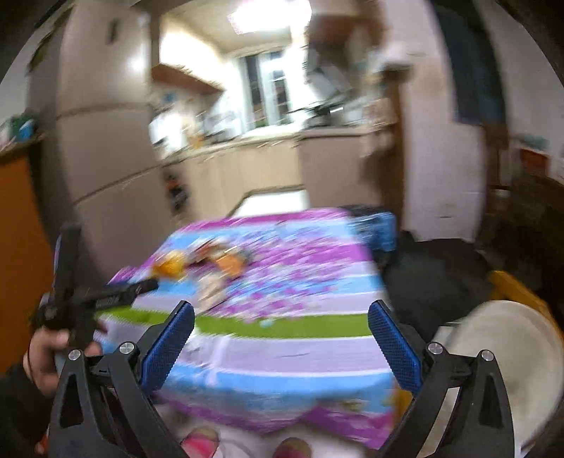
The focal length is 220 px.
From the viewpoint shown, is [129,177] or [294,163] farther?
[294,163]

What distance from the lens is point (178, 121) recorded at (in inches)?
79.44

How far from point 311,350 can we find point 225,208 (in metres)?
2.007

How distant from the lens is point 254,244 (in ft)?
1.819

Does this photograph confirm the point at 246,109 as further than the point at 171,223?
Yes

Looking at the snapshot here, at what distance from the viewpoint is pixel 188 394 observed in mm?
241

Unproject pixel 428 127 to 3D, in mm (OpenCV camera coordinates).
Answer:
(812, -625, 868)

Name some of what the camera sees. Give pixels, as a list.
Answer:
- round white plastic bucket (510, 363)

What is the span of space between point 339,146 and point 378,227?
0.589m

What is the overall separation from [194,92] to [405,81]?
2.670m

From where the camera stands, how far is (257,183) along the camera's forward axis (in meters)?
2.976

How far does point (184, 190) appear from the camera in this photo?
1438 millimetres

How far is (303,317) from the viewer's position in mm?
319

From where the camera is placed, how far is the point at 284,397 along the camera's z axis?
218 mm

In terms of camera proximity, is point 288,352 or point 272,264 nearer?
point 288,352

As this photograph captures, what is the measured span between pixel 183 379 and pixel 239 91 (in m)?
3.466

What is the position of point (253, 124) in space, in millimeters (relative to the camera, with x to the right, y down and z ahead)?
(-442, -1797, 3009)

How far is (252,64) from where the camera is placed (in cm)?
249.9
